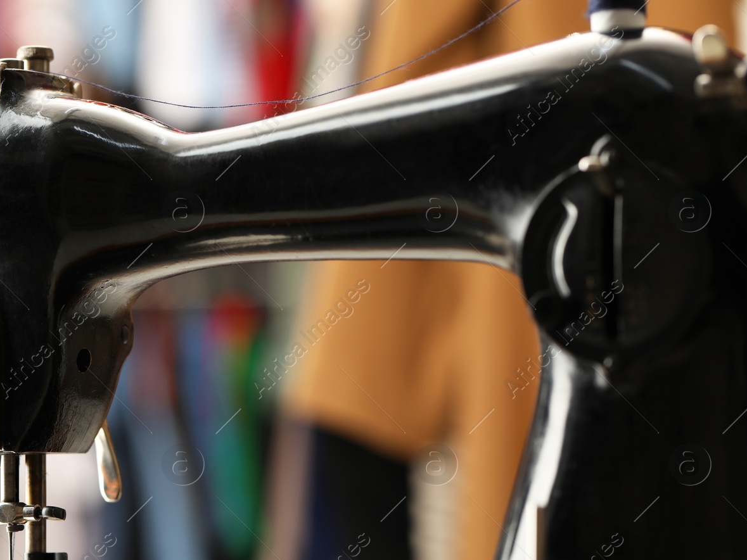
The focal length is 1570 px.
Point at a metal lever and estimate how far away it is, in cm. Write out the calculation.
Location: (107, 466)
Endpoints: (103, 420), (113, 502)
Apparent size = √((113 − 103)² + (502 − 420)²) = 83 px
True size ≈ 3.0 cm
Distance from the camera = focal length × true size / apparent size = 1570 × 3.0 / 83 = 56.7 cm
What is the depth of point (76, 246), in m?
0.53
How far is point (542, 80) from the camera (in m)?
0.48
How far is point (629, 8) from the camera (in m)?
0.49
